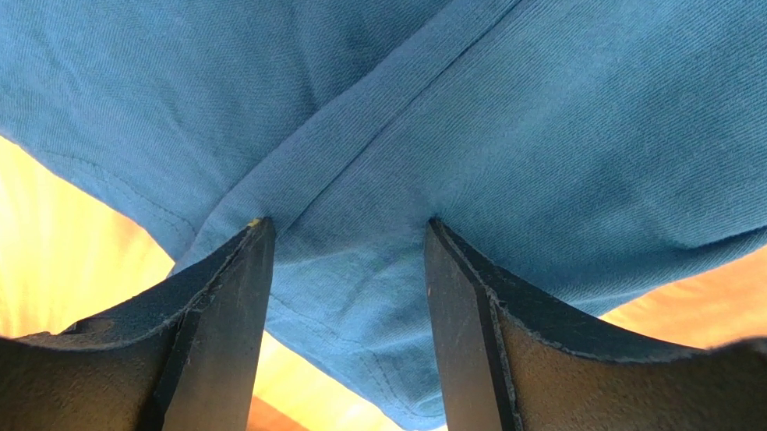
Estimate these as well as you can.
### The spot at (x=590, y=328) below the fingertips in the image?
Yes.

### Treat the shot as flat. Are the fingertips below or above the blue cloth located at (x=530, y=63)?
In the shot, the fingertips are below the blue cloth located at (x=530, y=63).

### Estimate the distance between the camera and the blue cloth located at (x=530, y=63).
4.5 in, roughly.

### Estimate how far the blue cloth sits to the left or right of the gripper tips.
Probably 1.6 in right.

